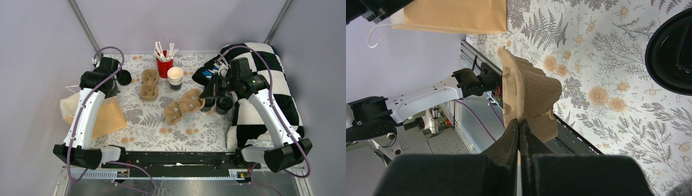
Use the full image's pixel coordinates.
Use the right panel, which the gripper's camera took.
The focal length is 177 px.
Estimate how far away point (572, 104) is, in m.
0.43
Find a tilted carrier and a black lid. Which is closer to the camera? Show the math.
Tilted carrier: pixel (530, 94), depth ≈ 14.2 cm
Black lid: pixel (673, 53), depth ≈ 18.2 cm
Comparison: 14.2 < 18.2
Closer: tilted carrier
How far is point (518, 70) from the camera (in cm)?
13.7
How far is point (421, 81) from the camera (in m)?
0.79
